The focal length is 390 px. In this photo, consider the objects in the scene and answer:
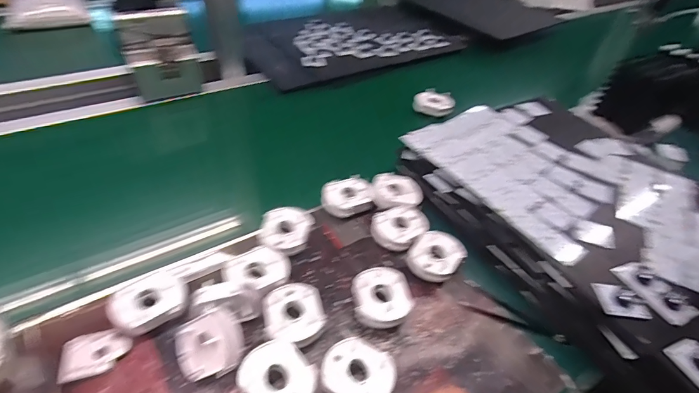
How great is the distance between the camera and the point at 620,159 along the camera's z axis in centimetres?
66.4

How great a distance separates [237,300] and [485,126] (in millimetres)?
495

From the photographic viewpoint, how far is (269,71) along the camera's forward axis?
2.933 feet

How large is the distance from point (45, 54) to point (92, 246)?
822 mm

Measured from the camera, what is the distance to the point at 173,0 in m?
0.799

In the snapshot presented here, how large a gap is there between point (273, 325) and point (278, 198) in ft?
2.149

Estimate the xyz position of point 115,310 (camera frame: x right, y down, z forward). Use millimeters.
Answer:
(-251, 123, 420)

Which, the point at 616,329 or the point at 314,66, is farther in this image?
the point at 314,66

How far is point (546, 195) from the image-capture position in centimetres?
57.3

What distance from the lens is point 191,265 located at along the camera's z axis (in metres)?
0.505

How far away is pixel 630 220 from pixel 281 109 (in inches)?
28.40

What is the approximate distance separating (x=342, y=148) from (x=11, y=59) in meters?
1.231

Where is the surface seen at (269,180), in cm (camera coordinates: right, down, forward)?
(-21.2, -4.3, 103.9)

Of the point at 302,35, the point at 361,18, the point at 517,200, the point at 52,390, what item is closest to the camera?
the point at 52,390

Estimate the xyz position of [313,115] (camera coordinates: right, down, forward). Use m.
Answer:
(-0.085, -0.193, 0.926)

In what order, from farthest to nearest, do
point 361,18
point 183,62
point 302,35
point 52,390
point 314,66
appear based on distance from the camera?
point 361,18, point 302,35, point 314,66, point 183,62, point 52,390

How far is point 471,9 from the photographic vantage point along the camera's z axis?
4.818 ft

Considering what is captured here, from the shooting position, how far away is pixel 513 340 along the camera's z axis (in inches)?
18.50

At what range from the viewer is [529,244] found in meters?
0.505

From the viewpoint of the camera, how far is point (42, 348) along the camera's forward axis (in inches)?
16.43

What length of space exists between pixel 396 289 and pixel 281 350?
15.1cm

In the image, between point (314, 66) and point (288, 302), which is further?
point (314, 66)

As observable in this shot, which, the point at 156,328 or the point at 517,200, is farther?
the point at 517,200
